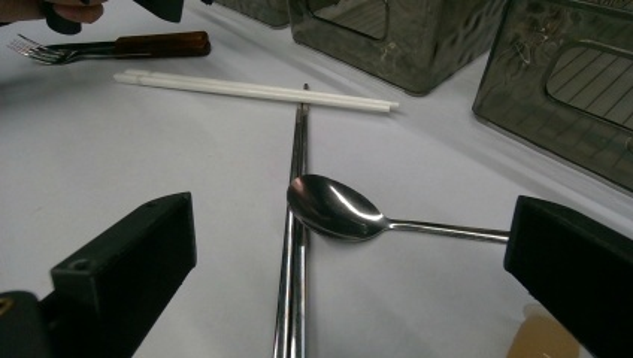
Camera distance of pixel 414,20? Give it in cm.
Approx. 20 cm.
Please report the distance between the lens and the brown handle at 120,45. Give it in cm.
Approx. 32 cm.
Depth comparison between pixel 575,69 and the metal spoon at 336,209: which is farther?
Pixel 575,69.
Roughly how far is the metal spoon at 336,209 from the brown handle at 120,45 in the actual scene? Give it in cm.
Approx. 30 cm.
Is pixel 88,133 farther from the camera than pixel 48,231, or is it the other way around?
Pixel 88,133.
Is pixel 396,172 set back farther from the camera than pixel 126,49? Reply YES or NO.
NO.
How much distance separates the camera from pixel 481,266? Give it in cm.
Approx. 14 cm.
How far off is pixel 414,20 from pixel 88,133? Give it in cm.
Approx. 25 cm.
